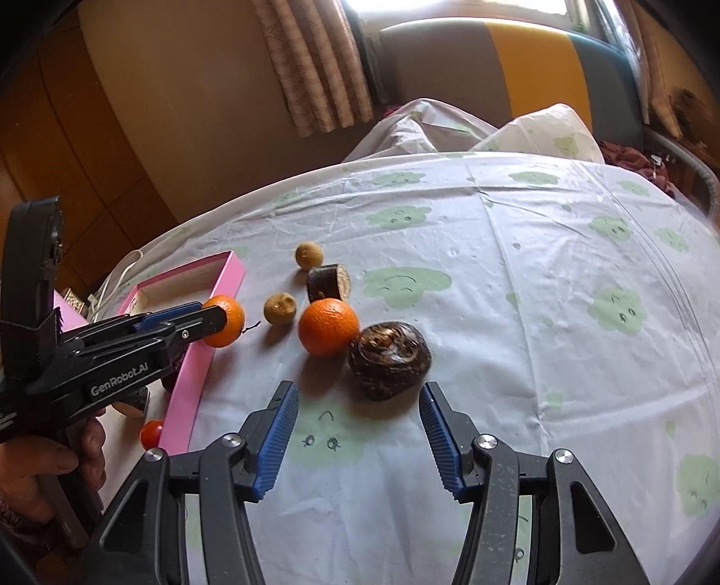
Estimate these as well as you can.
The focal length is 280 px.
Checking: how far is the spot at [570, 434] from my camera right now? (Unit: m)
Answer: The depth is 0.106 m.
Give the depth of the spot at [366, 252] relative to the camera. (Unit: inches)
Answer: I'd estimate 9.8 in.
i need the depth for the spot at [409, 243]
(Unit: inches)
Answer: Its depth is about 9.5 in.
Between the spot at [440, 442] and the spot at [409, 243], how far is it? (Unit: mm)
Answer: They're about 189 mm apart.
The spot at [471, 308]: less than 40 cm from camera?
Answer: yes
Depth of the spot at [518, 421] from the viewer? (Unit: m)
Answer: It's roughly 0.122 m from the lens.
